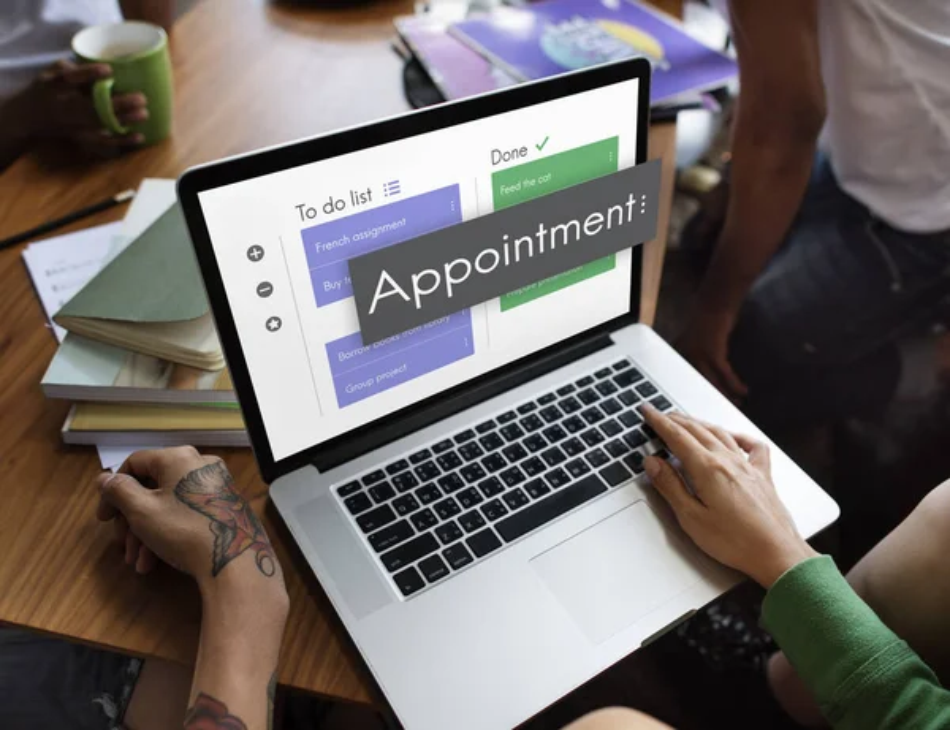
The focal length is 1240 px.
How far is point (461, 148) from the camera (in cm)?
88.7
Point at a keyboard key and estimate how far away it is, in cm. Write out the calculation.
Location: (550, 507)
Edges: (499, 534), (602, 480)
Size in the image = sqrt((602 - 499)^2 + (534 - 480)^2) = 116 px
Actual size: about 8.7 cm
Depth = focal length * actual size / size in the image = 1240 * 8.7 / 116 = 93.0 cm
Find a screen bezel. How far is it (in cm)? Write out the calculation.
Location: (355, 144)
Edges: (225, 357), (643, 59)
Size in the image = sqrt((643 - 225)^2 + (357 - 59)^2) = 513 px
Actual size: about 35.6 cm
Depth = focal length * actual size / size in the image = 1240 * 35.6 / 513 = 86.1 cm
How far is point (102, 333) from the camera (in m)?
0.961
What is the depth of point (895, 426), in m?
1.689
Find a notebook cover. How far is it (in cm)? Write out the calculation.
Location: (146, 279)
Edges: (57, 322), (193, 252)
Size in the image = sqrt((193 - 57)^2 + (322 - 252)^2) = 153 px
Actual size: about 12.1 cm
Depth = focal length * actual size / size in the image = 1240 * 12.1 / 153 = 98.1 cm
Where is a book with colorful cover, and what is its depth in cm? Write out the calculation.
Location: (450, 59)
Edges: (396, 19), (493, 91)
Size in the image = sqrt((493 - 396)^2 + (91 - 19)^2) = 121 px
Actual size: about 12.5 cm
Depth = focal length * actual size / size in the image = 1240 * 12.5 / 121 = 128.1 cm
